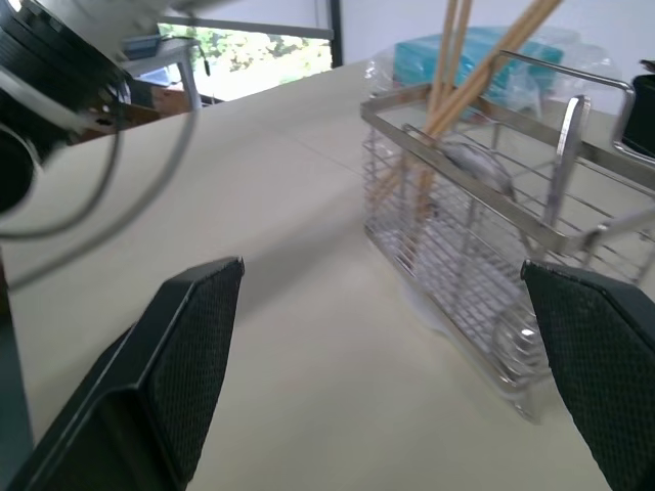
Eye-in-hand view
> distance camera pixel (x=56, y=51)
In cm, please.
19.8 cm
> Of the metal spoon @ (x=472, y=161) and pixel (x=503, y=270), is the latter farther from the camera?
yes
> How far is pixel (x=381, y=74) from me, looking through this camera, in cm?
71.5 cm
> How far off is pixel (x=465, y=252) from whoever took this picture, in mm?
265 mm
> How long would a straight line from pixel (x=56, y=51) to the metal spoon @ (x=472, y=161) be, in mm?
221 mm
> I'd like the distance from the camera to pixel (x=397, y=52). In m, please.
0.697 m
